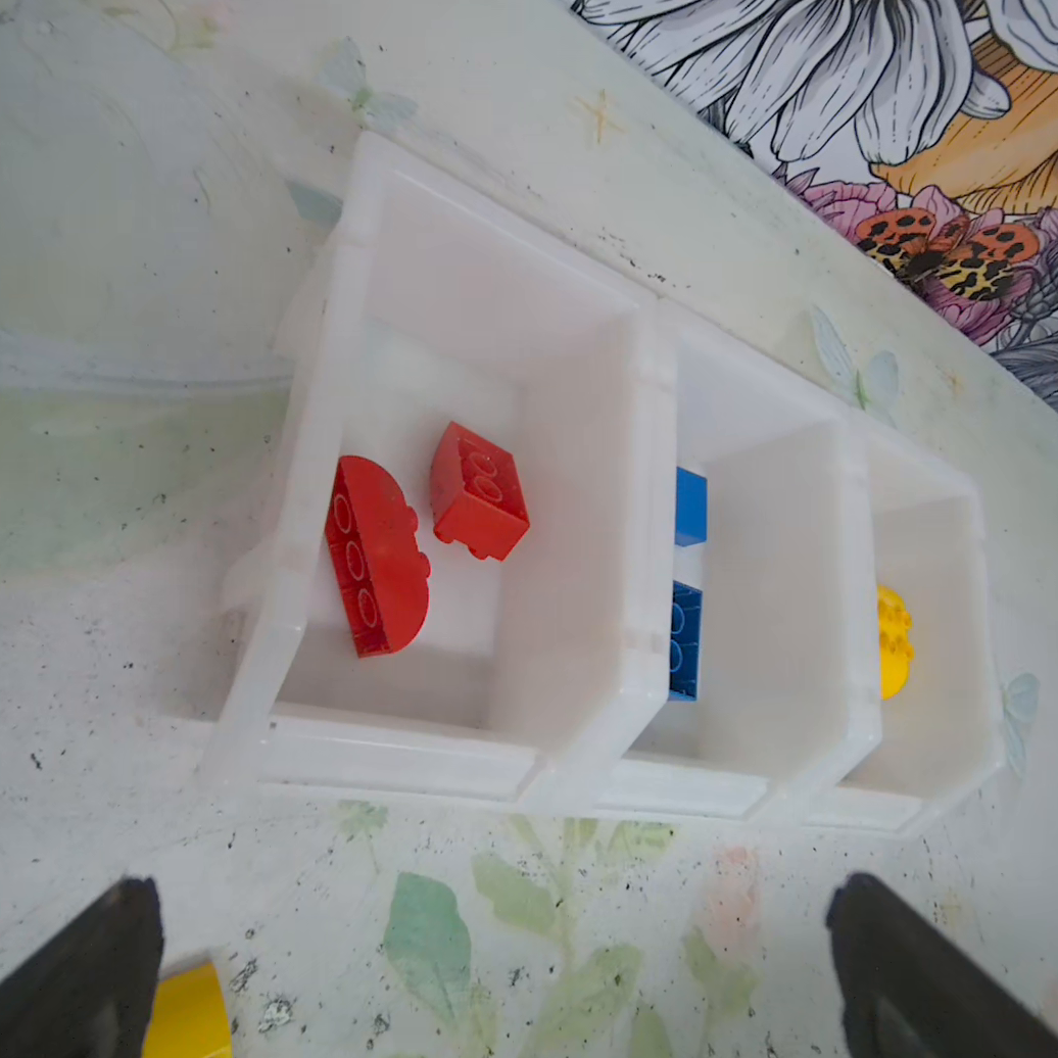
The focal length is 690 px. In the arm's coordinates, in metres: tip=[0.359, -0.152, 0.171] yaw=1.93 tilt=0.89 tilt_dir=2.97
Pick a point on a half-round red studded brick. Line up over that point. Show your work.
Half-round red studded brick: pixel (378, 559)
Going straight down, the gripper lands at: (235, 815)
Error right in the image ≈ 0.031 m
Error up in the image ≈ 0.077 m
Image right, in the arm's axes = (cos(yaw), sin(yaw)) = (cos(1.93), sin(1.93)) = (-0.352, 0.936)
Image up, in the arm's axes = (-sin(yaw), cos(yaw)) = (-0.936, -0.352)
Move = error right * image right + error up * image up = 0.031 * (-0.352, 0.936) + 0.077 * (-0.936, -0.352) = (-0.083, 0.002) m
Target = tip + move = (0.359, -0.152) + (-0.083, 0.002) = (0.276, -0.150) m
Distance to move = sqrt((-0.083)^2 + 0.002^2) = 0.083 m
Lined up already (within 0.02 m)? 0.083 >= 0.02, so no
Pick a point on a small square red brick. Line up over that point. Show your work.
Small square red brick: pixel (480, 502)
Going straight down, the gripper lands at: (235, 815)
Error right in the image ≈ 0.068 m
Error up in the image ≈ 0.099 m
Image right, in the arm's axes = (cos(yaw), sin(yaw)) = (cos(1.93), sin(1.93)) = (-0.352, 0.936)
Image up, in the arm's axes = (-sin(yaw), cos(yaw)) = (-0.936, -0.352)
Move = error right * image right + error up * image up = 0.068 * (-0.352, 0.936) + 0.099 * (-0.936, -0.352) = (-0.117, 0.029) m
Target = tip + move = (0.359, -0.152) + (-0.117, 0.029) = (0.242, -0.123) m
Distance to move = sqrt((-0.117)^2 + 0.029^2) = 0.121 m
Lined up already (within 0.02 m)? 0.121 >= 0.02, so no
